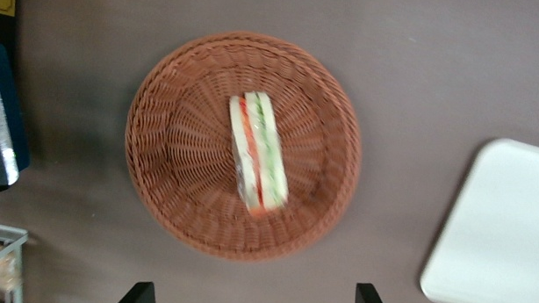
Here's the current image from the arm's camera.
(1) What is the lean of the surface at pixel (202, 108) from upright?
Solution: 88°
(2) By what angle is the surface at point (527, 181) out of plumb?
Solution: 90°
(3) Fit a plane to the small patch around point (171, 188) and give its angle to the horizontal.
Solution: 57°
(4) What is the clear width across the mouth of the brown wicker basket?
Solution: 28 centimeters
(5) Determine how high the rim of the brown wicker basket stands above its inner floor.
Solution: 5 centimeters
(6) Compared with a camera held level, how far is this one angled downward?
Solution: 75°
